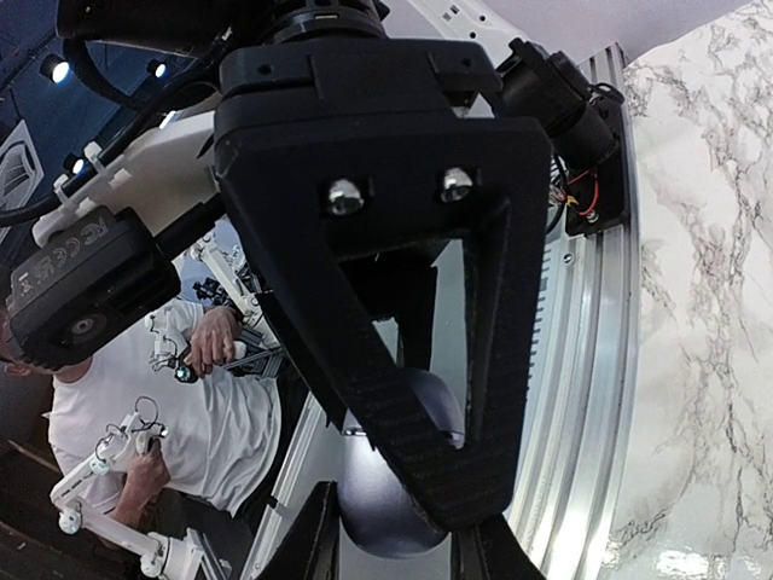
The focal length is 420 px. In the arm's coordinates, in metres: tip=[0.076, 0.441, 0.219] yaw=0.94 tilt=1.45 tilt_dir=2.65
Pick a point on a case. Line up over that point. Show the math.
Case: pixel (381, 500)
Where the gripper would land: (650, 554)
Gap right in the picture ≈ 0.012 m, after correcting for the viewing angle (in raw pixels, the point is left of the landing spot)
Gap up in the picture ≈ -0.008 m, after correcting for the viewing angle (in raw pixels, the point is above the landing spot)
Picture right, in the arm's axes = (cos(yaw), sin(yaw)) = (cos(0.94), sin(0.94)) = (0.590, 0.808)
Picture up, in the arm's axes = (-sin(yaw), cos(yaw)) = (-0.808, 0.590)
Move = gap right · picture right + gap up · picture up = 0.012 · (0.590, 0.808) + (-0.008) · (-0.808, 0.590) = (0.014, 0.005) m
Goal = tip + move = (0.076, 0.441) + (0.014, 0.005) = (0.090, 0.446) m
Length of the move = √(0.014² + 0.005²) = 0.015 m
Lined up before the move (within 0.02 m)? 0.015 < 0.02, so yes
